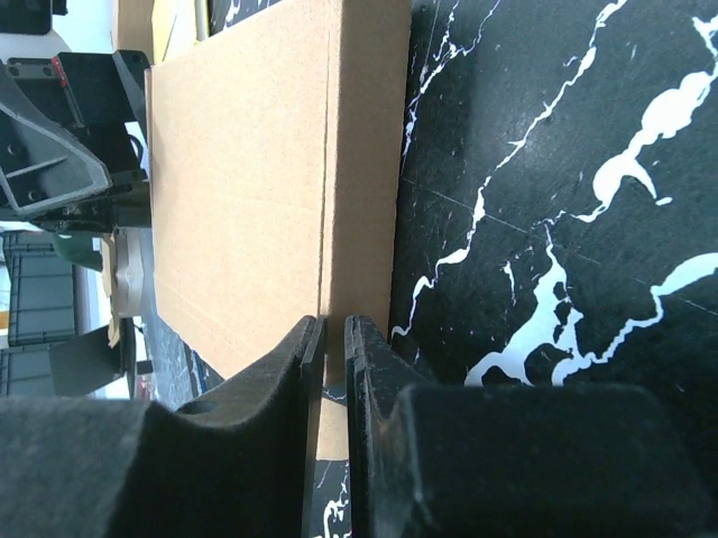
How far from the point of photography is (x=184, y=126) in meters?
0.242

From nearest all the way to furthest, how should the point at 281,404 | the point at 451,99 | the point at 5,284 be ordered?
the point at 281,404 < the point at 451,99 < the point at 5,284

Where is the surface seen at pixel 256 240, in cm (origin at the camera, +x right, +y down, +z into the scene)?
(-4.3, -1.4, 18.4)

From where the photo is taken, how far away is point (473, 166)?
0.129 m

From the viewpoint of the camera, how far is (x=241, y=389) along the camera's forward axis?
8.2 cm

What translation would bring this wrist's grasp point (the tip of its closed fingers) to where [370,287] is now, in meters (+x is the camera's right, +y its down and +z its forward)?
(0.012, -0.012, 0.005)

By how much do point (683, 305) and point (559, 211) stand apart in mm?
34

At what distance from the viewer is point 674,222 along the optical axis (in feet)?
0.281

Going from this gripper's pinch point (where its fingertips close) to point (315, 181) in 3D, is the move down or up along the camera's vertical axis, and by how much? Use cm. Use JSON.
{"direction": "up", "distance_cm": 4.7}

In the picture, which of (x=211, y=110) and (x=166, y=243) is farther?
(x=166, y=243)

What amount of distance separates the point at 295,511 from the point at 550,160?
0.101 metres

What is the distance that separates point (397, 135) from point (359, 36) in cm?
3.2

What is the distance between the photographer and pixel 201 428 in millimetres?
43

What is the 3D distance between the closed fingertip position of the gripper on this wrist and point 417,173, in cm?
5.8

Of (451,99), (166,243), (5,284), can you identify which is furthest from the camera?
(5,284)

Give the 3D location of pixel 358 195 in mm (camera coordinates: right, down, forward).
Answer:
(0, -25, 143)

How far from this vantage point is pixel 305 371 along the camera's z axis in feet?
0.346

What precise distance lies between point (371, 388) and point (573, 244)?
2.35 inches

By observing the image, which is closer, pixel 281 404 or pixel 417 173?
pixel 281 404

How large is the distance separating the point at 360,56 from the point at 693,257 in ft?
0.338

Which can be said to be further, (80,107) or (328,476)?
(80,107)

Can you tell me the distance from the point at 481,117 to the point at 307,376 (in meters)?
0.086

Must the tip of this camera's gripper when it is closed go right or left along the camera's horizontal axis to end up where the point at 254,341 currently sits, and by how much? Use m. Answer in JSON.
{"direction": "left", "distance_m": 0.038}

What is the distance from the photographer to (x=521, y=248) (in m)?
0.116

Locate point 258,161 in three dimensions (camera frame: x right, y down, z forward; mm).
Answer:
(-41, -45, 177)

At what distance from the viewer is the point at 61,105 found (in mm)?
306

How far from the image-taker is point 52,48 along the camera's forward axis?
1.025 ft
